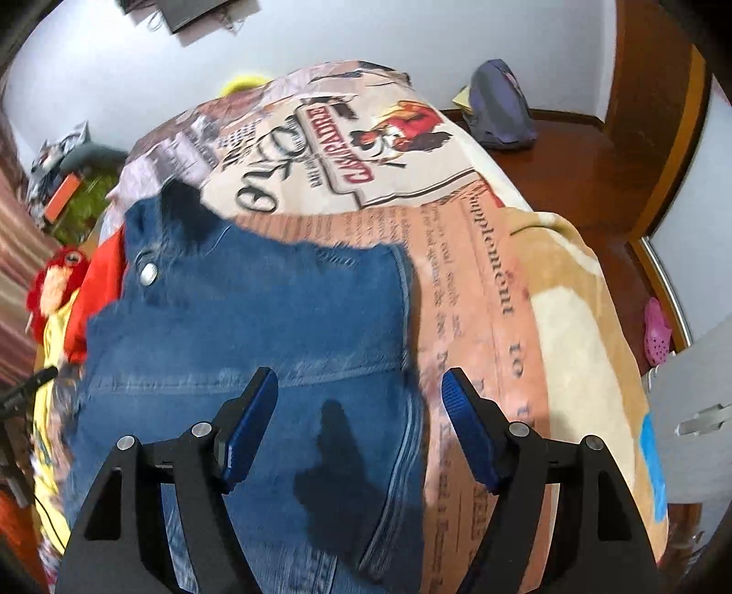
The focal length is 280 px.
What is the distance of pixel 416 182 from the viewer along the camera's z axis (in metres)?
0.303

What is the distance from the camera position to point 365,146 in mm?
384

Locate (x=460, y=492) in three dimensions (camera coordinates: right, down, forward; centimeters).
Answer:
(6.1, 11.1, 12.9)

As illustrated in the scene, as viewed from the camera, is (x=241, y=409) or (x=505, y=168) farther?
(x=505, y=168)

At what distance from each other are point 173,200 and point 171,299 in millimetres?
95

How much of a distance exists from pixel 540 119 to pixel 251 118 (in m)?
1.604

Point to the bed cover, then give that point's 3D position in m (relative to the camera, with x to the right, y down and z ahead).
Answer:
(549,320), at (0.132, 0.013, 0.160)

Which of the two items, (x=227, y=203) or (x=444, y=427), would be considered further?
(x=227, y=203)

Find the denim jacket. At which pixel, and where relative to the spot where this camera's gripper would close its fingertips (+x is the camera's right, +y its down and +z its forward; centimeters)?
(247, 320), offset (-8.4, -2.3, 7.4)

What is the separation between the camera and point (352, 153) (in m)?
0.373

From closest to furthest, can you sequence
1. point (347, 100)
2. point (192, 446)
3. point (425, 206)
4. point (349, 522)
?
point (192, 446) → point (349, 522) → point (425, 206) → point (347, 100)

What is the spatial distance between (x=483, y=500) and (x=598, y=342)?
135mm

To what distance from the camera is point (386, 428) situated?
0.152 m

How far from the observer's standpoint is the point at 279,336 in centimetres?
19.4

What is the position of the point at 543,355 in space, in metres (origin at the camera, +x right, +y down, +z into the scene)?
(0.120, 0.035, 0.151)

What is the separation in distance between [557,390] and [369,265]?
0.523 feet

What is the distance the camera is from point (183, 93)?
923mm

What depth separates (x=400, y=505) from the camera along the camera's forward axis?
0.407 ft

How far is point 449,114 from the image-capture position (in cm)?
118.2
